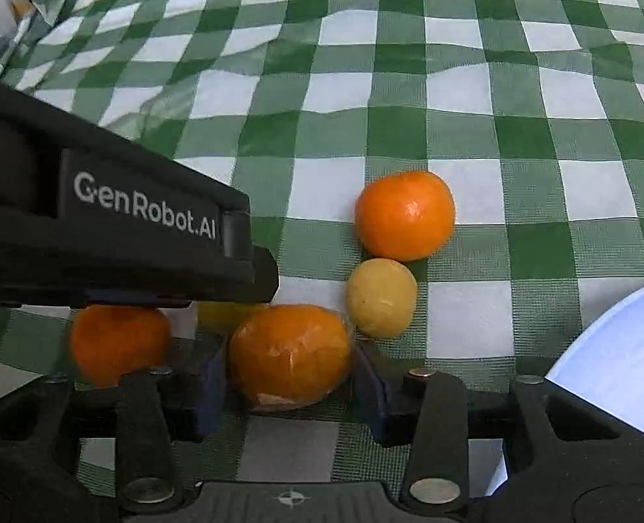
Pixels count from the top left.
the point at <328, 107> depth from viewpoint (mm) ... 232
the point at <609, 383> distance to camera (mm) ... 142
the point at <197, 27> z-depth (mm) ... 293
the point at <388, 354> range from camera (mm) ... 177
